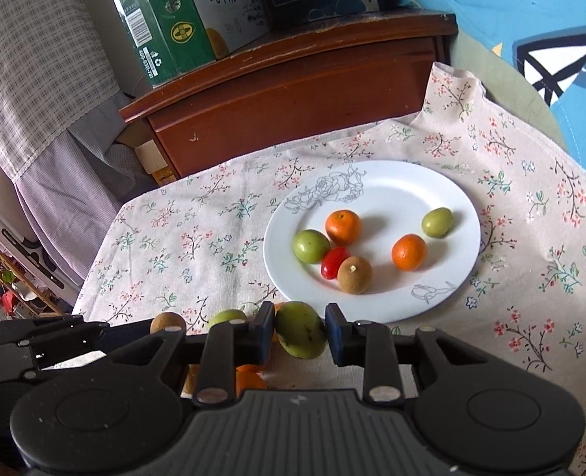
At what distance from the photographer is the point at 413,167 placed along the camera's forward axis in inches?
11.81

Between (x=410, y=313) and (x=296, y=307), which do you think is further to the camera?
(x=410, y=313)

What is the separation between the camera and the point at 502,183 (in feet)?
0.83

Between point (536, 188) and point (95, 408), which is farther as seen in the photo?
point (536, 188)

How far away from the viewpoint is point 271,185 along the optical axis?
0.38 metres

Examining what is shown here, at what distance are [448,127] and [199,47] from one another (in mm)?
342

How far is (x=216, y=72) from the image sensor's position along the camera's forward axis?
0.32 meters

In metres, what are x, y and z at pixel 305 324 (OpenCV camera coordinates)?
(0.006, 0.039, 0.131)

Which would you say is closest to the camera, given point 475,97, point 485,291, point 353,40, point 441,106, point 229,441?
point 229,441

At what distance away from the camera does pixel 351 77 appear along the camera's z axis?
341 mm

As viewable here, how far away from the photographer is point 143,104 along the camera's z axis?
35.3 centimetres

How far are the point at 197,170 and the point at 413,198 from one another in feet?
1.10

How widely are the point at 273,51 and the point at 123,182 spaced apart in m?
0.46

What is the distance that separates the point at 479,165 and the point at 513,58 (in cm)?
13.8

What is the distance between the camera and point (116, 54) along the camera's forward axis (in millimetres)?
584

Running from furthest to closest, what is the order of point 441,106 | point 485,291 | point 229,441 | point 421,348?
1. point 441,106
2. point 485,291
3. point 421,348
4. point 229,441

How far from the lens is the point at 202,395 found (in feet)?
0.19

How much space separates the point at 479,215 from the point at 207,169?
39.1 cm

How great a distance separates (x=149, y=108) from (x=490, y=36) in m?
0.44

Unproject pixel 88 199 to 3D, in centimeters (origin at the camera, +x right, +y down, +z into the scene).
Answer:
(-45.9, -8.7, 53.7)

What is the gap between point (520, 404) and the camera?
0.04 m

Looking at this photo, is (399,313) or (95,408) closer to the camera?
(95,408)

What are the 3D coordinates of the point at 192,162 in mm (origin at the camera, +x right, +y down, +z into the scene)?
(-163, -121, 443)
